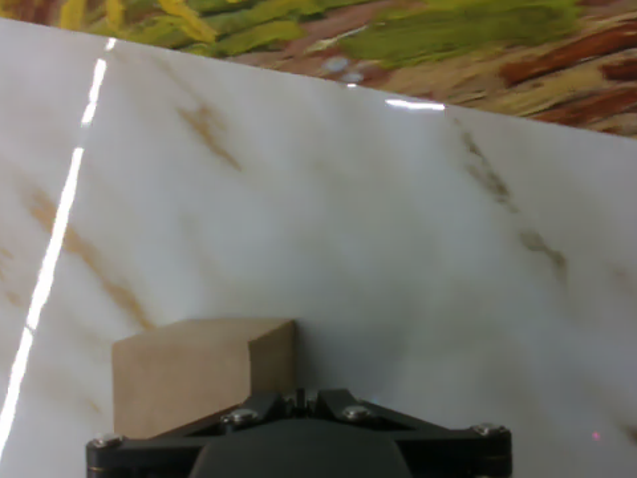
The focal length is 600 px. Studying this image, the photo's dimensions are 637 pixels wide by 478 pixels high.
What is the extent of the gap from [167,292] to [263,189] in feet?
0.23

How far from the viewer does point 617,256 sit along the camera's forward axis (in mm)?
251

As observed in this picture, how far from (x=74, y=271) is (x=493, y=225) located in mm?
209

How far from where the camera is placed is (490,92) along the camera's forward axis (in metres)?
0.26

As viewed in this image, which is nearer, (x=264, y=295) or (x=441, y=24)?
(x=441, y=24)

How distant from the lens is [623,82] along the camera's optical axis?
0.25 metres

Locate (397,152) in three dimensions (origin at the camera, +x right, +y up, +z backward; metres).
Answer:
(0.036, 0.039, -0.271)

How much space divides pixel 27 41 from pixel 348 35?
172mm

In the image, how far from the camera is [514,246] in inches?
10.23

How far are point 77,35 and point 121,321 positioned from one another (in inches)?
5.87

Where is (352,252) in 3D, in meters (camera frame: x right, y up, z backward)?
(0.016, -0.006, -0.276)

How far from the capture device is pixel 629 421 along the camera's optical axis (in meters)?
0.25

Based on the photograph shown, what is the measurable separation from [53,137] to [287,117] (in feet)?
0.42

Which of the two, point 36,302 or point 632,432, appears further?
point 36,302

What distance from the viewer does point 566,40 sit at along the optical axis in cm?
25.4

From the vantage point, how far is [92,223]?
30.8cm

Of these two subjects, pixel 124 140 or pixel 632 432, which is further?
pixel 124 140

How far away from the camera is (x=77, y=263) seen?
0.31 meters

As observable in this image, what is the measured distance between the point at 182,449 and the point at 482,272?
181 mm

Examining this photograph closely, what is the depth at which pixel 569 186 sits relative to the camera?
25.4cm

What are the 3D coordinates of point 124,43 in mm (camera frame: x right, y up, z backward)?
(-98, 99, -302)
